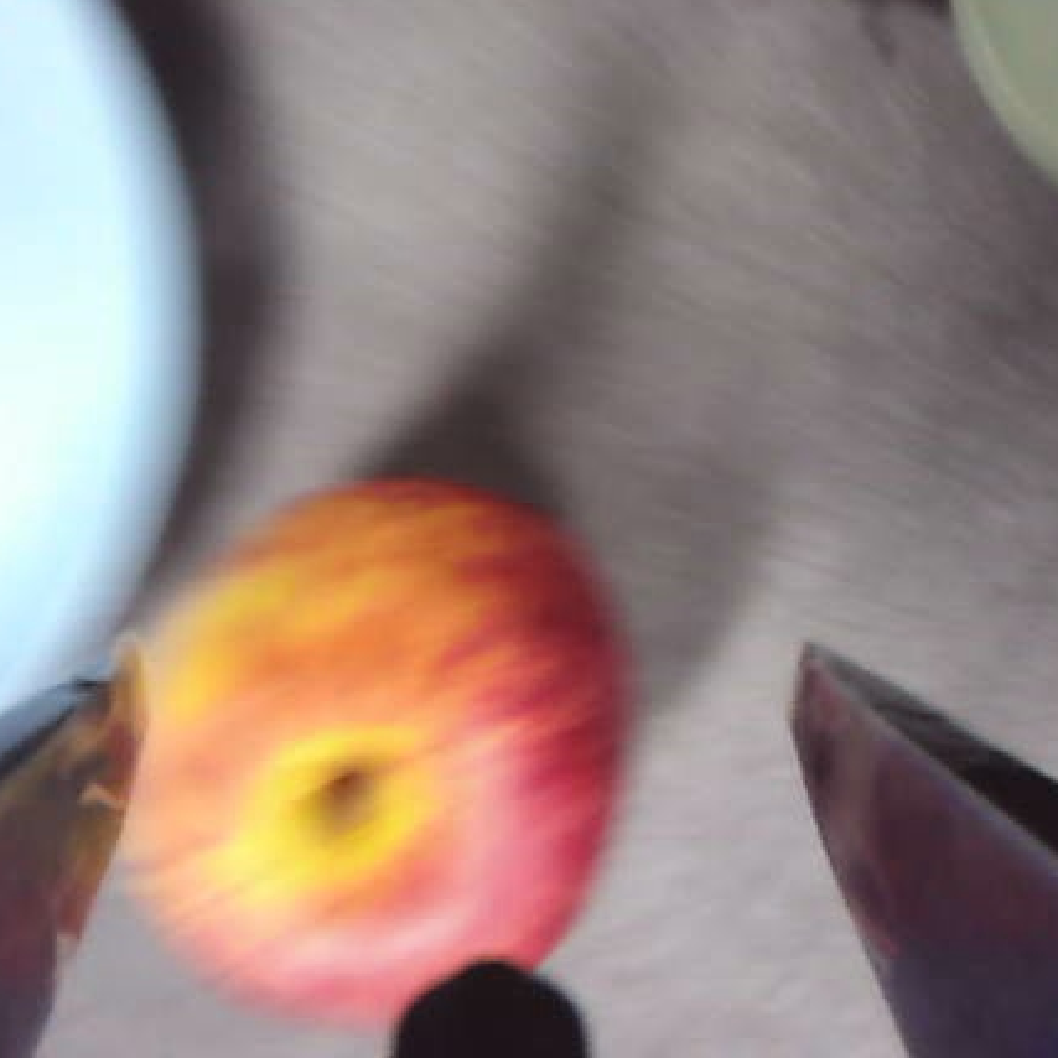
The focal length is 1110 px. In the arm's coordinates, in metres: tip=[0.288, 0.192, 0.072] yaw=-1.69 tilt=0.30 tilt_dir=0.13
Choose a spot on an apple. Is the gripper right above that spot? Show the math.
Apple: at (380, 761)
Spot straight below the gripper: (474, 664)
Gap right in the picture: about -0.012 m
Gap up in the picture: about -0.014 m
Picture right, in the arm's axes = (cos(yaw), sin(yaw)) = (cos(-1.69), sin(-1.69)) = (-0.119, -0.993)
Picture up, in the arm's axes = (-sin(yaw), cos(yaw)) = (0.993, -0.119)
Move = gap right * picture right + gap up * picture up = -0.012 * (-0.119, -0.993) + (-0.014) * (0.993, -0.119) = (-0.012, 0.014) m
Goal = tip + move = (0.288, 0.192) + (-0.012, 0.014) = (0.276, 0.206) m
Distance to move = sqrt((-0.012)^2 + 0.014^2) = 0.018 m
Lined up (within 0.02 m)? 0.018 < 0.02, so yes
